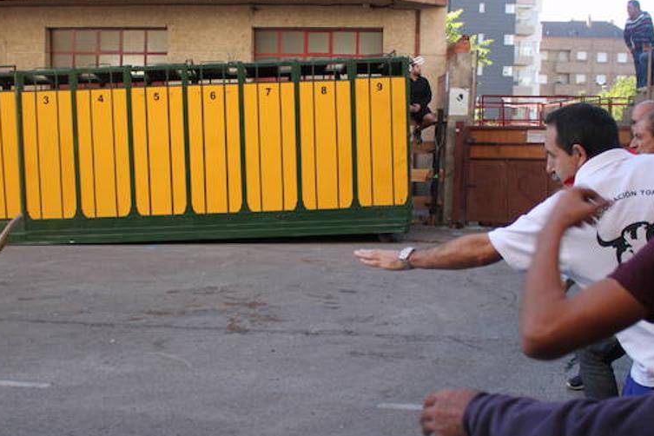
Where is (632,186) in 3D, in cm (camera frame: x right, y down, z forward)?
(100, -10, 360)

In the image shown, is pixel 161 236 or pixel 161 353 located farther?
pixel 161 236

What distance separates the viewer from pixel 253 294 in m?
10.8

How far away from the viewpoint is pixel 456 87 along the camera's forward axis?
60.1 feet

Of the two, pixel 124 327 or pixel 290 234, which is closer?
pixel 124 327

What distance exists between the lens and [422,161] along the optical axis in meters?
17.4

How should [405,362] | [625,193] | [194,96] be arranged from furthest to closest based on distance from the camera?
[194,96] → [405,362] → [625,193]

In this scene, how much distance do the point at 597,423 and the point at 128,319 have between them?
8257 mm

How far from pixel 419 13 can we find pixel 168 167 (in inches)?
375

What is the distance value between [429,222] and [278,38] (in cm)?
757

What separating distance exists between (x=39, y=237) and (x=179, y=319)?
646 cm

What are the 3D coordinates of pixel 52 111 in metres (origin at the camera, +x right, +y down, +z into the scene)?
(-3.93, -1.52, 15.26)

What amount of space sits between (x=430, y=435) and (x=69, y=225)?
46.0 ft

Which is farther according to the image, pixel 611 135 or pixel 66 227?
pixel 66 227

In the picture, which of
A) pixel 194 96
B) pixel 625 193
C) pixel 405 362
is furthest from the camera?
pixel 194 96

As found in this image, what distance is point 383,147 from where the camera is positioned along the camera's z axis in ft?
49.2

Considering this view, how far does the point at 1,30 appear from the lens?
2338 centimetres

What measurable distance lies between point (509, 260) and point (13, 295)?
8446 millimetres

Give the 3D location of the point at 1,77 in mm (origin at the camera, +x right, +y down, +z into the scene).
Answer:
(-4696, -2025, 15342)

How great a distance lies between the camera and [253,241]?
1568 cm

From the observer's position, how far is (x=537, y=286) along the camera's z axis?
2.13m

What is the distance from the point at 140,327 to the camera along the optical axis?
9.30m

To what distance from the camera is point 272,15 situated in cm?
2298
